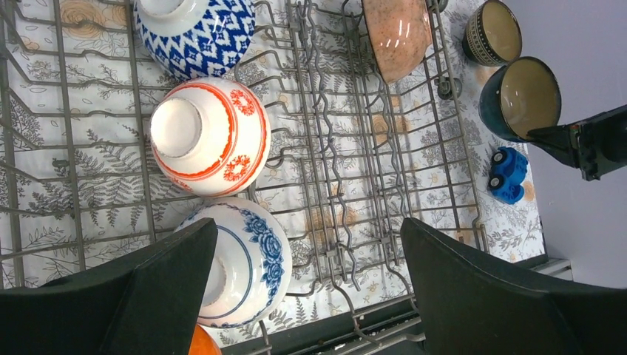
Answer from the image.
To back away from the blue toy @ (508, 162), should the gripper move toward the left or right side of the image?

Left.

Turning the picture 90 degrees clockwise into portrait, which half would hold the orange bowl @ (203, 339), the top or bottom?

Top.

